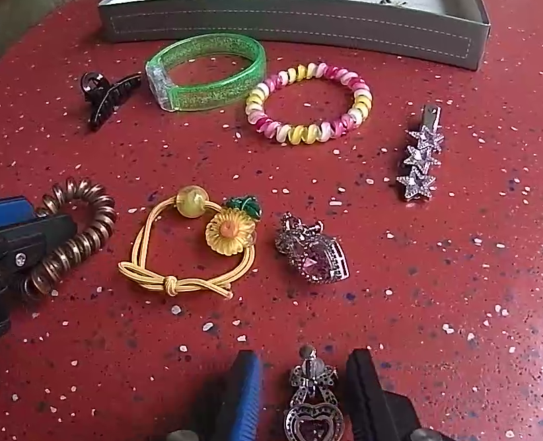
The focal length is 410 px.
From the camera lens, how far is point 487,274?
140mm

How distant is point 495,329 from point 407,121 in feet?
0.389

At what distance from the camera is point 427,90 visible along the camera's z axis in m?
0.219

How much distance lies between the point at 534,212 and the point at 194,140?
16.8 centimetres

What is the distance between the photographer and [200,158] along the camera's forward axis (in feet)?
0.632

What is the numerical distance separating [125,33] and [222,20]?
0.086 meters

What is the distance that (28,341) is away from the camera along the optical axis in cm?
13.7

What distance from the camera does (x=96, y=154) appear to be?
204 mm

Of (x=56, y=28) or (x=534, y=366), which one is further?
(x=56, y=28)

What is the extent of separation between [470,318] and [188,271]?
0.348ft

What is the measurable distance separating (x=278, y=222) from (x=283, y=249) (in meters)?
0.017

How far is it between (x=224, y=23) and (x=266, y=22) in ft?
0.101

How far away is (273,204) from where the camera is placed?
0.558ft

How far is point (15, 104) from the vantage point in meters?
0.262

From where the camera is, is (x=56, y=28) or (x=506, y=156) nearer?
(x=506, y=156)

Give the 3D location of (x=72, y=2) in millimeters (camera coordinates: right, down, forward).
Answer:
(-255, -282, 419)

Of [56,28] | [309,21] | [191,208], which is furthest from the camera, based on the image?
[56,28]

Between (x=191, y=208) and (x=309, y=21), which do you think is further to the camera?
(x=309, y=21)

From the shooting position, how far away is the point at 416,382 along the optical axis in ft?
0.386

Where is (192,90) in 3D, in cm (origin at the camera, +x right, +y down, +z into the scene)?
(-4.3, -7.0, 20.7)

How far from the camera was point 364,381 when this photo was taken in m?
0.094

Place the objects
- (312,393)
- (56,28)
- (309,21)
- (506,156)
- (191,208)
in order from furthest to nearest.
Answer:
(56,28) > (309,21) > (506,156) > (191,208) > (312,393)

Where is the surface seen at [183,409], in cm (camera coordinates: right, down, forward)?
(-2.9, 6.0, 11.9)
